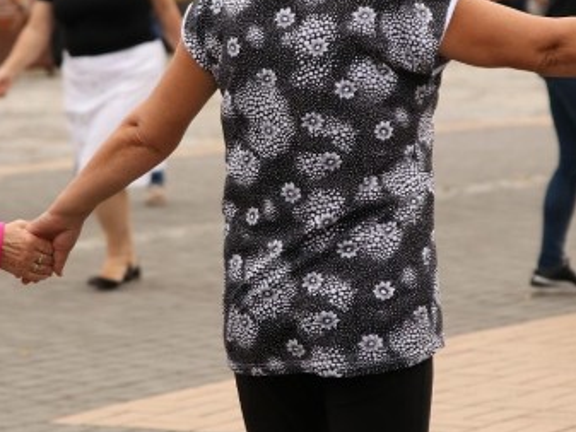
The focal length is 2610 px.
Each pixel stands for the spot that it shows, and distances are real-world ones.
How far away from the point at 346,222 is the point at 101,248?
8.53 m

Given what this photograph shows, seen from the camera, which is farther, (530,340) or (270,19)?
(530,340)

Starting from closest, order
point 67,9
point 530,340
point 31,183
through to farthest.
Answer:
1. point 530,340
2. point 67,9
3. point 31,183

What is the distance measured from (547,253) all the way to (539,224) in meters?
2.65

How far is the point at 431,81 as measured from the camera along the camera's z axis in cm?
448

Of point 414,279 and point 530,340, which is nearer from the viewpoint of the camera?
point 414,279

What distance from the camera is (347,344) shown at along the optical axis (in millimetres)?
4358

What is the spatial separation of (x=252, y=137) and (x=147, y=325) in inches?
229

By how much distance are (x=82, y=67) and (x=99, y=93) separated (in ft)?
0.44

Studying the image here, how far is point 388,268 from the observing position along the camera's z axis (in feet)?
14.4

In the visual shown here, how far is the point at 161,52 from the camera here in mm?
11757

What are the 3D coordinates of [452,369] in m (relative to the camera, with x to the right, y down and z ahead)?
(0.55, 0.52, 8.82)

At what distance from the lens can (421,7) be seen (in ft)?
14.3

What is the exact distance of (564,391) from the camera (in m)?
8.31

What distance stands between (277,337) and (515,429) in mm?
3423

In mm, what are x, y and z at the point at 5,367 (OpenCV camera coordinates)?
(-1005, 542, 9312)

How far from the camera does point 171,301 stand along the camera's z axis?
10862 mm

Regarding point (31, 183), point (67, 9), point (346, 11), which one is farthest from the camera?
point (31, 183)

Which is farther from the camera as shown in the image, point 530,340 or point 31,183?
point 31,183

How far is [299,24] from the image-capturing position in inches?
172

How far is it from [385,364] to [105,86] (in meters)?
7.15

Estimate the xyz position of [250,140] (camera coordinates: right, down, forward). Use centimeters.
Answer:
(-6, -13, 445)

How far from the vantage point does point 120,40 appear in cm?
1133
